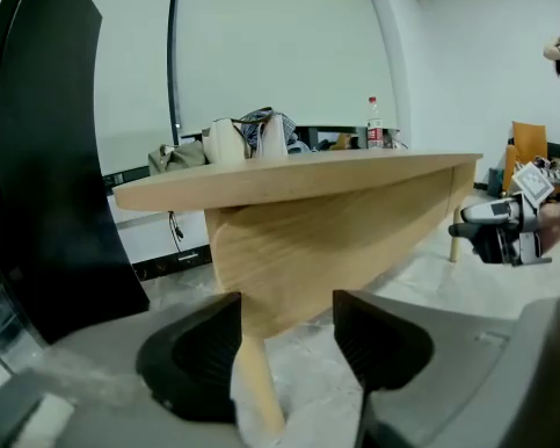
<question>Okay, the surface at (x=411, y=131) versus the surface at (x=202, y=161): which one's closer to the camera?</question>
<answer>surface at (x=202, y=161)</answer>
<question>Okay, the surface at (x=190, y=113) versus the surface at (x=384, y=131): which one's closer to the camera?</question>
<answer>surface at (x=190, y=113)</answer>
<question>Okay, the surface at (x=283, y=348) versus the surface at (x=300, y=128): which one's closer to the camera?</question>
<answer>surface at (x=283, y=348)</answer>
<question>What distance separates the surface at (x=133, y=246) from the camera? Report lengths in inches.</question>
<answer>24.7</answer>
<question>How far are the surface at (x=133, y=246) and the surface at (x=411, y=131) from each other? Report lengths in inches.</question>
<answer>79.6</answer>
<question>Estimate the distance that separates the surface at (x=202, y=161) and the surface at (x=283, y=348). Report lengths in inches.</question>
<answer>29.0</answer>
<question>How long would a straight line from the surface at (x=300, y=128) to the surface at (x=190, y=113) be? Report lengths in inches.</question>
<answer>26.6</answer>
